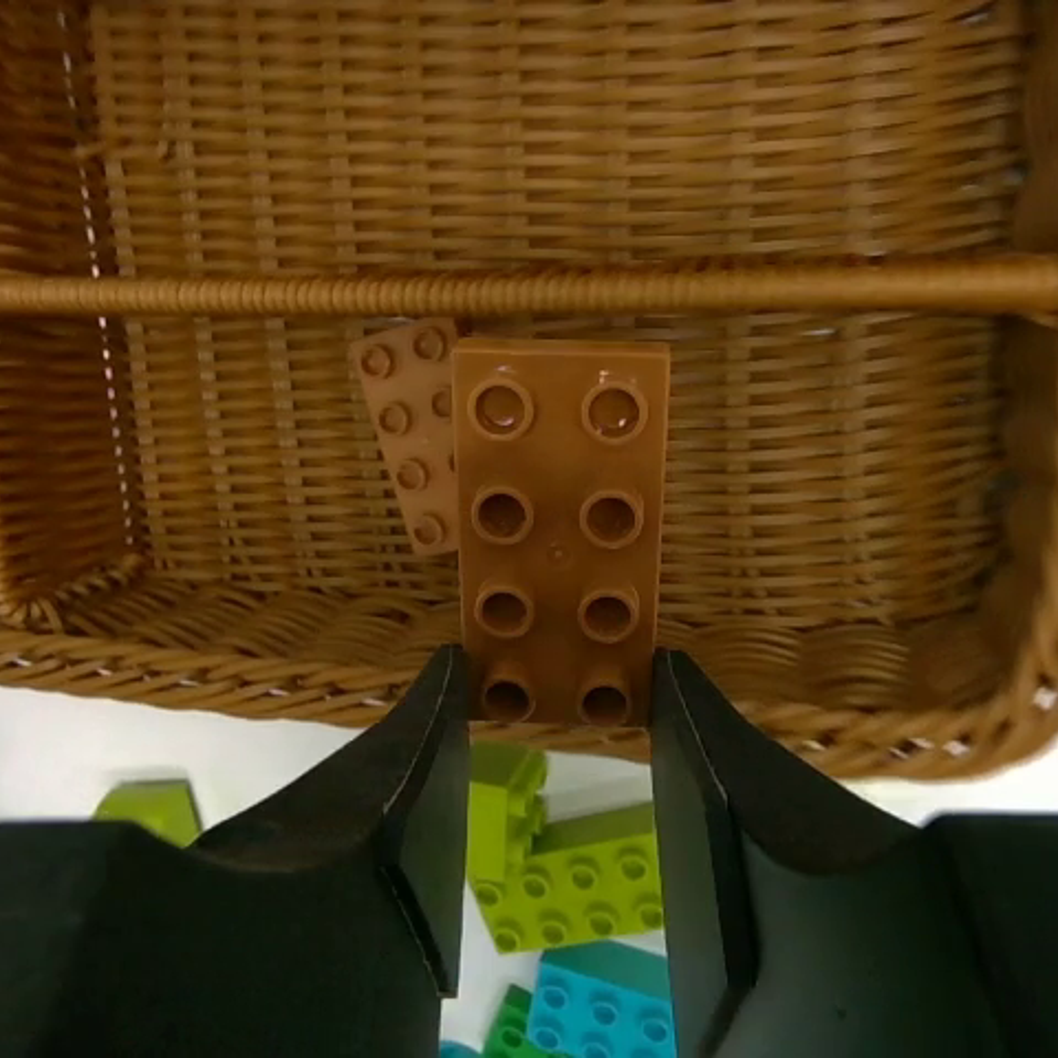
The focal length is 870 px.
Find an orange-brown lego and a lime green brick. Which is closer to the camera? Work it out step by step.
Orange-brown lego: at (560, 419), depth ~ 12.8 cm
Lime green brick: at (591, 882), depth ~ 25.7 cm
Comparison: 12.8 < 25.7
Closer: orange-brown lego
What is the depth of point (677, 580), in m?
0.24
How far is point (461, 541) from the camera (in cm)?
13.5
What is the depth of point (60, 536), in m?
0.25
